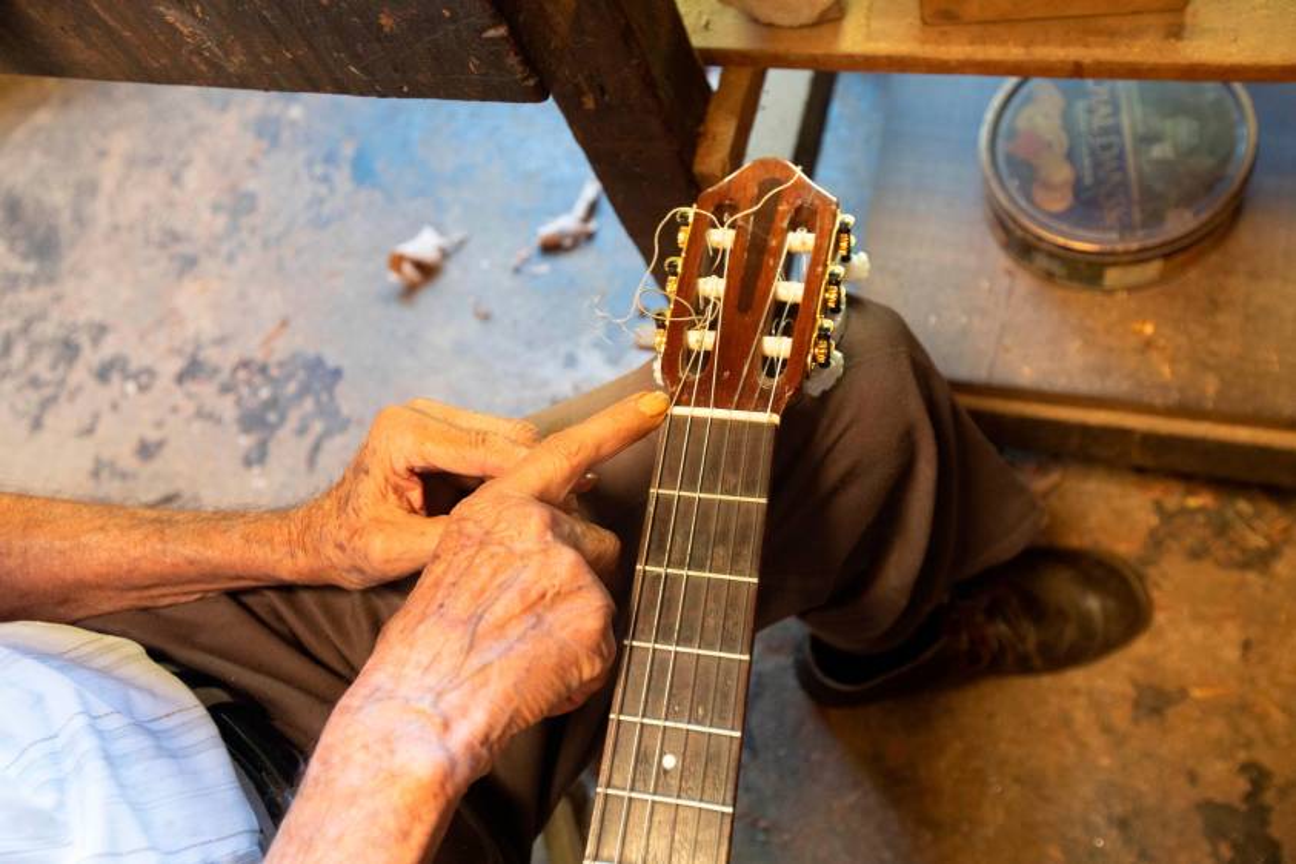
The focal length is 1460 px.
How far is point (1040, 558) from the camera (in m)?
1.057
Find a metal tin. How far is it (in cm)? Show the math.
Location: (1113, 174)
Opposite edges: (987, 189), (1255, 159)
Apparent size = √((1255 - 987)² + (189 - 159)²) = 270 px
Physical size ≈ 18.8 cm
Distance from the camera = focal length × physical size / apparent size = 1460 × 18.8 / 270 = 101.7 cm
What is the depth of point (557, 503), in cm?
70.1
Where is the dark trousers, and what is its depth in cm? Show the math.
Location: (821, 564)
Opposite edges: (91, 626), (1006, 465)
Apparent size = √((1006 - 91)² + (626 - 465)²) = 929 px
Physical size ≈ 50.0 cm
Distance from the camera = focal length × physical size / apparent size = 1460 × 50.0 / 929 = 78.6 cm
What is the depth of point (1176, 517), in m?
1.050
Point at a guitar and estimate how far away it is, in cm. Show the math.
Location: (714, 503)
Opposite edges: (646, 860), (775, 165)
Apparent size = √((775 - 646)² + (860 - 165)²) = 707 px
Physical size ≈ 34.2 cm
Distance from the camera = focal length × physical size / apparent size = 1460 × 34.2 / 707 = 70.6 cm
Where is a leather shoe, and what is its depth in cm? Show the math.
Location: (995, 629)
Opposite edges: (801, 687), (1146, 586)
Apparent size = √((1146 - 801)² + (687 - 586)²) = 359 px
Physical size ≈ 25.1 cm
Distance from the camera = focal length × physical size / apparent size = 1460 × 25.1 / 359 = 102.1 cm
